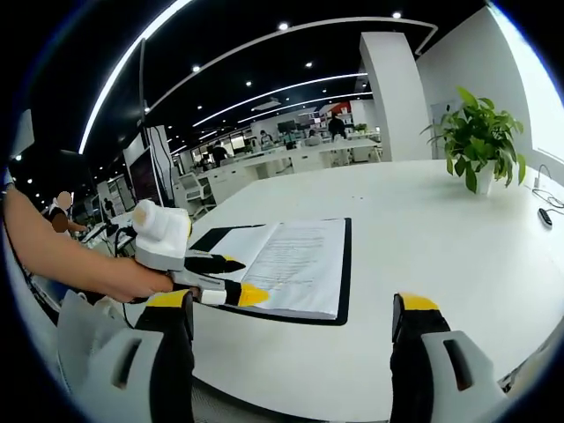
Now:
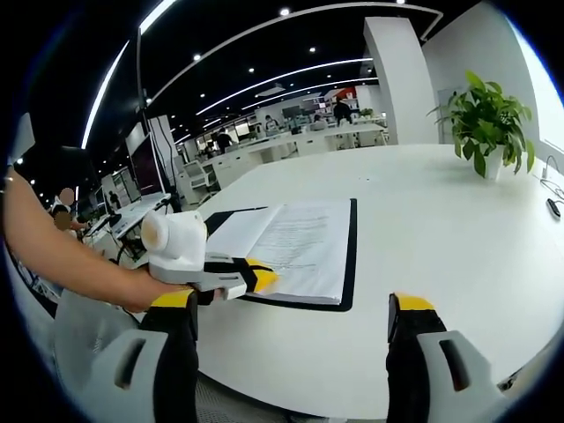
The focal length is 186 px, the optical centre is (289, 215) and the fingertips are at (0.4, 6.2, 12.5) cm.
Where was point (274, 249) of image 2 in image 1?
[272, 266]
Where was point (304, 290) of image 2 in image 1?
[302, 305]
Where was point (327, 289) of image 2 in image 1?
[324, 305]
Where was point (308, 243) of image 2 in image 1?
[305, 261]
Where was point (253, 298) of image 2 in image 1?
[253, 313]
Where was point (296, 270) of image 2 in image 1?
[294, 286]
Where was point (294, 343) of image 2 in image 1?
[294, 354]
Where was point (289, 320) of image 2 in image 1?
[289, 334]
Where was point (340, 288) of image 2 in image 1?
[336, 304]
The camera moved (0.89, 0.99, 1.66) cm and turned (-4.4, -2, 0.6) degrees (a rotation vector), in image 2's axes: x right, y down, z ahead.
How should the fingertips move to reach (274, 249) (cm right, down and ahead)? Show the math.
Match in image 1: (272, 266)
Lens distortion: small
Without the rotation = (272, 266) rotated by (4.4, 2, -0.6) degrees = (279, 251)
Shift in x = 279 - 274 = 5 px, too small to triangulate
Depth ≈ 34.3 cm
Right of the camera ≈ -2.8 cm
Down from the camera ≈ 6.5 cm
From the fingertips = (right, down, depth) - fingertips = (-2.8, 6.5, 34.3) - (0.4, 6.2, 12.5) = (-3.2, 0.3, 21.8) cm
Between the fingers? no
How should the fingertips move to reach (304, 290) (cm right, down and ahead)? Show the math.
Match in image 1: (302, 305)
Lens distortion: small
Without the rotation = (302, 305) rotated by (4.4, 2, -0.6) degrees = (309, 288)
Shift in x = 309 - 304 = 5 px, too small to triangulate
Depth ≈ 24.0 cm
Right of the camera ≈ 2.0 cm
Down from the camera ≈ 10.3 cm
From the fingertips = (right, down, depth) - fingertips = (2.0, 10.3, 24.0) - (0.4, 6.2, 12.5) = (1.6, 4.1, 11.5) cm
Between the fingers? no
